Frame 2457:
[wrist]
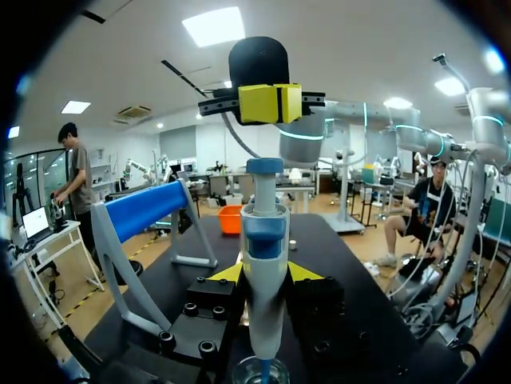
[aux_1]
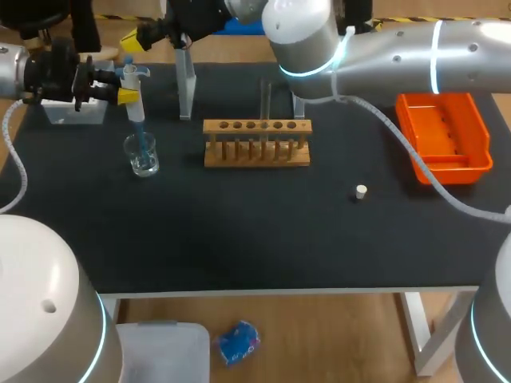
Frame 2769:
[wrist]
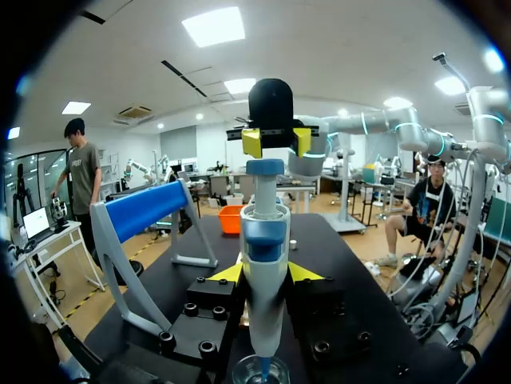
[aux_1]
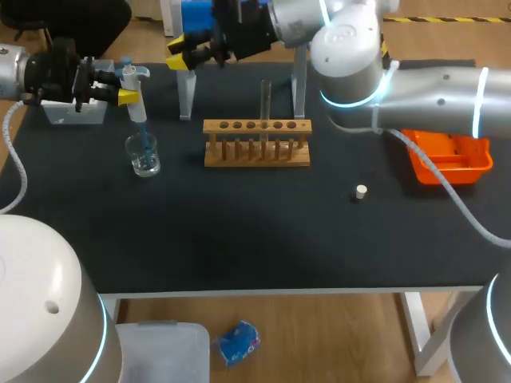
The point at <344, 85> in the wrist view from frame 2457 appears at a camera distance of 2.6 m.
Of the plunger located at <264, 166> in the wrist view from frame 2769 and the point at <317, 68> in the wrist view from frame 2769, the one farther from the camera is the point at <317, 68> in the wrist view from frame 2769.
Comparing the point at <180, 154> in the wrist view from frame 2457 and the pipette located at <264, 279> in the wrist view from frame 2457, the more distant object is the point at <180, 154> in the wrist view from frame 2457.
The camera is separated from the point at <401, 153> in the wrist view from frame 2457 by 4.5 m.
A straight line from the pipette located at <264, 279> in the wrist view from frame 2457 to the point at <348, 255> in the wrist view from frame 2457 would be 0.5 m long.
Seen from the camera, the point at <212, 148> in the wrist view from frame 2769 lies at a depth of 5.4 m.
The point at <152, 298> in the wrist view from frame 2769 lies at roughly 0.3 m from the camera.
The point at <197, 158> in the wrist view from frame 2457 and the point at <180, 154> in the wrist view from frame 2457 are 0.7 m apart.
